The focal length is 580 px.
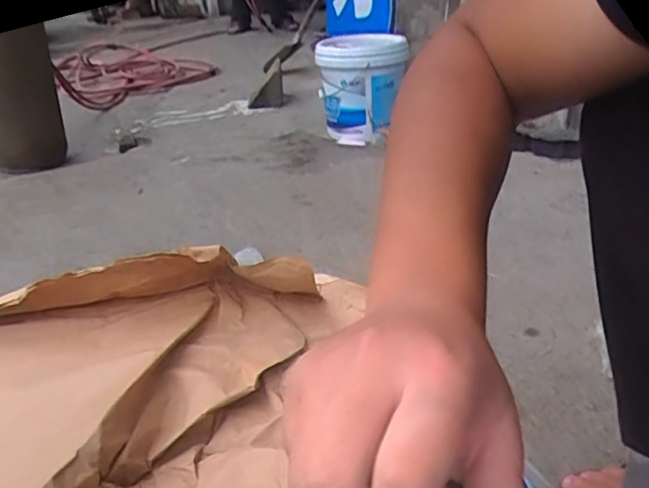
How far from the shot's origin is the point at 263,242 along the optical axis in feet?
3.852

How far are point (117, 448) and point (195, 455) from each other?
0.085m

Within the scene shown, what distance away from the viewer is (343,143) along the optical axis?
157.6cm

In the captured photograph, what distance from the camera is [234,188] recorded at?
146.1 centimetres

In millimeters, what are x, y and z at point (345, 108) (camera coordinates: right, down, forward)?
(55, -356, 1529)

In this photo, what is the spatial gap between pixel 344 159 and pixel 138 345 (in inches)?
32.91

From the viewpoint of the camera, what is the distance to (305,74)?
1.935 metres

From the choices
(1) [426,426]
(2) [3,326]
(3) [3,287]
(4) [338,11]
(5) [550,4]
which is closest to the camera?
(1) [426,426]

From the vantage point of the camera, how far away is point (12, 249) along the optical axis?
1096mm

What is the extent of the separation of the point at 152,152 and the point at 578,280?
125.2 cm

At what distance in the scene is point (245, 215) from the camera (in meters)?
1.282

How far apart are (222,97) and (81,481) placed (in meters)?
1.667

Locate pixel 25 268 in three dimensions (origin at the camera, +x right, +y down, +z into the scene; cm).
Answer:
(-54.9, 4.4, 106.7)

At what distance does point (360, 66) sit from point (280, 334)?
2.593 ft

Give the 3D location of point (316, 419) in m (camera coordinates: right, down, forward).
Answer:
(-0.003, 0.066, 0.219)

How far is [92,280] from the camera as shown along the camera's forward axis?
0.832m

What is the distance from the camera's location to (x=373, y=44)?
1.398 metres

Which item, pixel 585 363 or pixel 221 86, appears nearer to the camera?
pixel 585 363

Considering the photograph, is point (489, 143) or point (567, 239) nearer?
point (489, 143)

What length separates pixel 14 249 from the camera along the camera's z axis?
110.0cm

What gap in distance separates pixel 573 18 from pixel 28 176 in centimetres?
152.0

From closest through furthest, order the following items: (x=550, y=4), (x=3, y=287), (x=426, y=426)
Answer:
(x=426, y=426) → (x=550, y=4) → (x=3, y=287)

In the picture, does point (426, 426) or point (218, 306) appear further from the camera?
point (218, 306)
